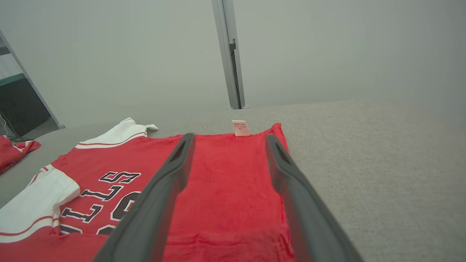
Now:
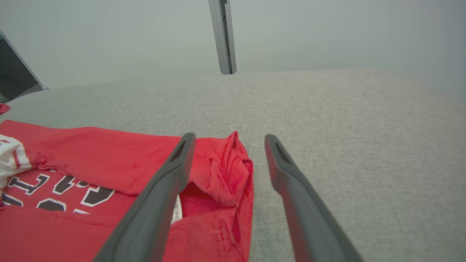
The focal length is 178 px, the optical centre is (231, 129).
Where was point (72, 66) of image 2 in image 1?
[91, 104]
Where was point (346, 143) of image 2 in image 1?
[362, 163]
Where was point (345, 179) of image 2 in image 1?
[367, 192]
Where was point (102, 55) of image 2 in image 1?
[121, 94]
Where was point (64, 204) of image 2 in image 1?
hidden
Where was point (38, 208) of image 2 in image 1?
[97, 234]
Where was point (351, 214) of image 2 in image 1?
[378, 220]
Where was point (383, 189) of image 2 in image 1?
[400, 199]
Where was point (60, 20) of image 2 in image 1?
[85, 65]
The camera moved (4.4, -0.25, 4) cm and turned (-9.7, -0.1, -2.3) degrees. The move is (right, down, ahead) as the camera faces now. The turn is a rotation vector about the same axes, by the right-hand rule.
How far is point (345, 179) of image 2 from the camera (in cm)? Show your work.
Match in image 1: (367, 192)
Lens distortion: too large to triangulate
Estimated depth ≈ 16.0 cm
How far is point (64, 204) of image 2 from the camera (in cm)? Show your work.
Match in image 1: hidden, so can't triangulate
Estimated depth ≈ 16.8 cm
